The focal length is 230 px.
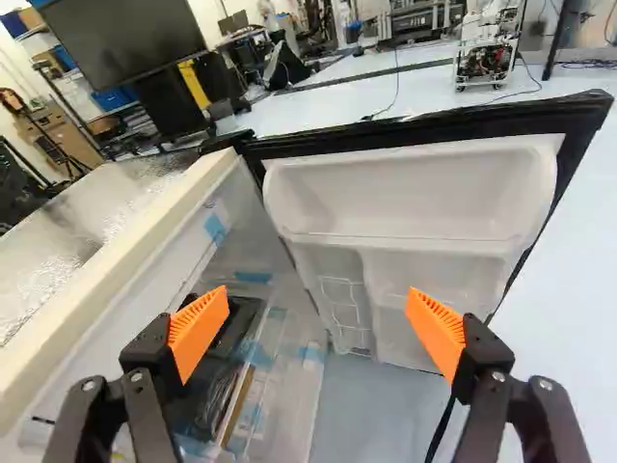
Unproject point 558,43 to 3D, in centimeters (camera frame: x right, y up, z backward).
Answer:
(259.6, 213.4, -230.4)

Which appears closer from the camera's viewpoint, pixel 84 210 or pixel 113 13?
pixel 84 210

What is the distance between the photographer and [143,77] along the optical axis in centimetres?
294.2

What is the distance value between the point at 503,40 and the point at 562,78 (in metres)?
0.776

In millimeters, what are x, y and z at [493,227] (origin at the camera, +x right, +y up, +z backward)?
(249, 20, -324)

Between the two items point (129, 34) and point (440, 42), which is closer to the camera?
point (129, 34)

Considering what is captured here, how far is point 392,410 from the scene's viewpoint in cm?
69.8

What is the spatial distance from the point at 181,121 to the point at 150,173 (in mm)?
3962

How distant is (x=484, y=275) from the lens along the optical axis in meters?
0.366

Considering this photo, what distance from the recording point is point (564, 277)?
892 mm

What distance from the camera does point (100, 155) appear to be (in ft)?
12.563

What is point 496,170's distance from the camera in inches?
11.14

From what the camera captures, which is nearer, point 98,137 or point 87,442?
point 87,442

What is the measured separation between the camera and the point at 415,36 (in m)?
5.169

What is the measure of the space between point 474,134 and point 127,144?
503.9 cm

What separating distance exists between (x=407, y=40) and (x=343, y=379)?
7.183m

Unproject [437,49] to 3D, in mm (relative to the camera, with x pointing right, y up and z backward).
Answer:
(2359, 3801, -4456)

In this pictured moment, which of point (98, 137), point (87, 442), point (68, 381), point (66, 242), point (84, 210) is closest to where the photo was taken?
point (87, 442)

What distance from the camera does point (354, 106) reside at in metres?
3.136

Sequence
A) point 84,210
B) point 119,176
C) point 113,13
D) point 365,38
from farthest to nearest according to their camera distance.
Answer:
point 365,38, point 113,13, point 119,176, point 84,210

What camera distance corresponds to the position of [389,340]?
2.094ft

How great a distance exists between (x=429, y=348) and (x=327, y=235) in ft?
0.933

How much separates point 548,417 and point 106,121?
540.9 centimetres
